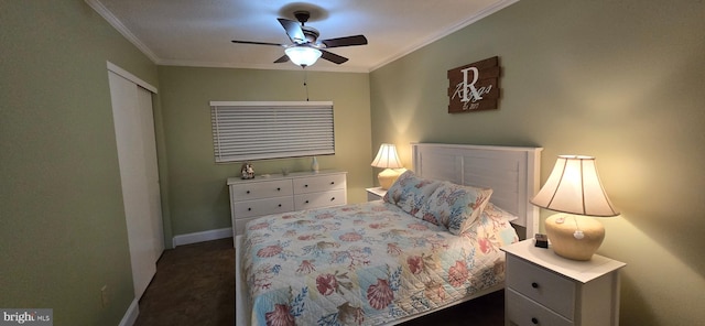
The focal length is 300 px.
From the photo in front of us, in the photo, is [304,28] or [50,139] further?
[304,28]

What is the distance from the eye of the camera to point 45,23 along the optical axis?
151 cm

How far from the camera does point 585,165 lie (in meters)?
1.65

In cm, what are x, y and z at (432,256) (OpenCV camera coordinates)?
(51, 59, 190)

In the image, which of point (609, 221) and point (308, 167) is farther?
point (308, 167)

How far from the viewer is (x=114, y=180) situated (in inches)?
84.7

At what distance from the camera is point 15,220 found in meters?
1.22

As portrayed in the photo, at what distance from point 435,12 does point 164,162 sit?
3.44 m

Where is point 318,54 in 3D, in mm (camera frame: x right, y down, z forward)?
(-261, -843, 2316)

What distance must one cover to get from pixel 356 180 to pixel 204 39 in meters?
2.73

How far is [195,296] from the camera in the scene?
103 inches

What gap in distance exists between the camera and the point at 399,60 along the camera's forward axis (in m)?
3.73

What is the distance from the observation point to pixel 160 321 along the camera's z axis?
2287mm

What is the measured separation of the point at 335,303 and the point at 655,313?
5.82 feet

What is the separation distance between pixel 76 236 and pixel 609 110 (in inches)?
124

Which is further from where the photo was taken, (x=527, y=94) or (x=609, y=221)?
(x=527, y=94)

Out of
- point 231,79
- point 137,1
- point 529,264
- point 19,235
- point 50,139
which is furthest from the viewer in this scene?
point 231,79

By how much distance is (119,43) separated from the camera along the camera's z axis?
8.02 feet

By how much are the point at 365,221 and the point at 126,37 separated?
2.61 m

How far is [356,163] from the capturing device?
15.2 ft

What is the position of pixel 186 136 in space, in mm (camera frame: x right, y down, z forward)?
(-2106, -343, 3785)

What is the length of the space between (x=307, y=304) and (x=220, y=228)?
2.95m

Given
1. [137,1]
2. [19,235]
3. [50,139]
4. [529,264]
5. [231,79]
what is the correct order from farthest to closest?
[231,79] → [137,1] → [529,264] → [50,139] → [19,235]
